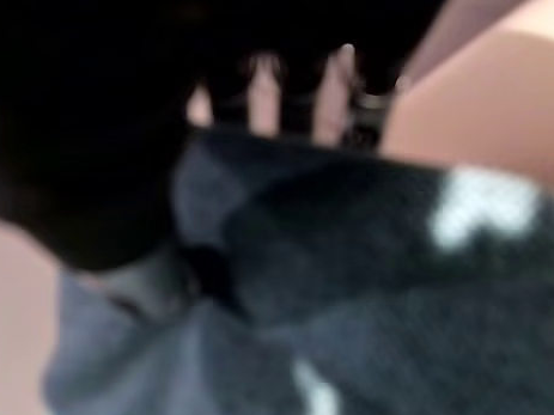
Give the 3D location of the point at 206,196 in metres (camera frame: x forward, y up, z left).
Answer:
(0.103, 0.003, 0.019)

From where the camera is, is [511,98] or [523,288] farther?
[511,98]

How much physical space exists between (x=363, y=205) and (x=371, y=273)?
0.054 ft

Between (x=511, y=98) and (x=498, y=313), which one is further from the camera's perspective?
(x=511, y=98)

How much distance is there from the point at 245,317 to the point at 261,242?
0.064ft

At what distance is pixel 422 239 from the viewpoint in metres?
0.09

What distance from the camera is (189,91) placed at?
0.202 ft

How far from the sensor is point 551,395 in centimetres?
7.7

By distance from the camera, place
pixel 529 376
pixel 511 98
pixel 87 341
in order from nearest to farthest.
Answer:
pixel 529 376, pixel 87 341, pixel 511 98

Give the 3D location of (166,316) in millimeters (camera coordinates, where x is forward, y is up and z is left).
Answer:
(98, -29, 29)

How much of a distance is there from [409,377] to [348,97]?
79mm

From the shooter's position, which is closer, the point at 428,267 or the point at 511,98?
the point at 428,267

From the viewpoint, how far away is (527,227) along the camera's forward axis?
86mm

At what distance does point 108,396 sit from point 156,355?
0.82 inches

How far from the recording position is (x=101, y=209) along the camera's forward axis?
68 mm

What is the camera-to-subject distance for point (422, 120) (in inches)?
8.14

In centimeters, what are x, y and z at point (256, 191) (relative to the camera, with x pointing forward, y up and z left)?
(9.8, 0.4, 0.5)

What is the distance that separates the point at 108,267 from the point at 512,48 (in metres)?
0.19

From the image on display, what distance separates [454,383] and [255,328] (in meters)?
0.05

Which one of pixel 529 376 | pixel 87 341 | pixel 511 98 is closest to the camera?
pixel 529 376

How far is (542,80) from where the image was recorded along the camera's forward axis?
0.558ft

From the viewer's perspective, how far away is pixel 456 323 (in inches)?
3.23

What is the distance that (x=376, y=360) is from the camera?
0.08 metres
